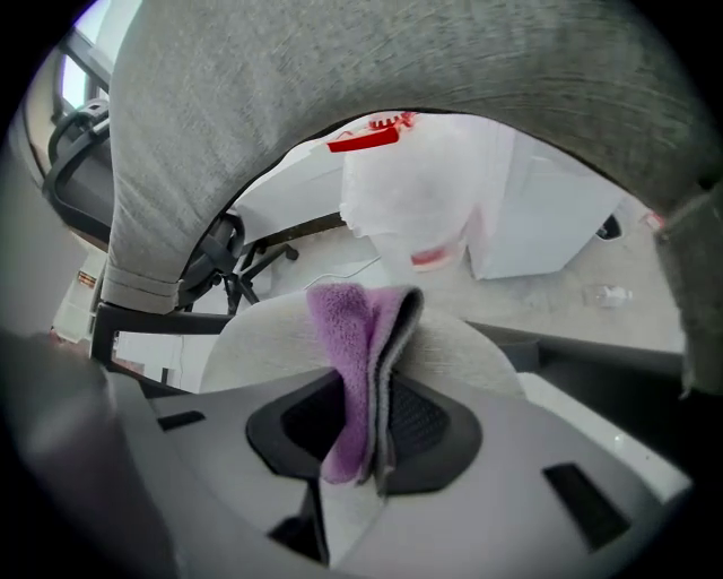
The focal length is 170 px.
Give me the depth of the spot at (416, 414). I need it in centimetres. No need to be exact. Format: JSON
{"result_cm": 7}
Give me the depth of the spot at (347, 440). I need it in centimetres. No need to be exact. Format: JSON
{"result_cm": 9}
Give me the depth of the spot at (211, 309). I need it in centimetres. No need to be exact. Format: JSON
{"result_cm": 87}
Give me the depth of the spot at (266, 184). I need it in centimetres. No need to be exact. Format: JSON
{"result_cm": 62}
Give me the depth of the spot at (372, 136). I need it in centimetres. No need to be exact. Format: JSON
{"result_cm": 16}
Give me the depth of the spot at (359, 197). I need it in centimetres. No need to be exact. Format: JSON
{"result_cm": 27}
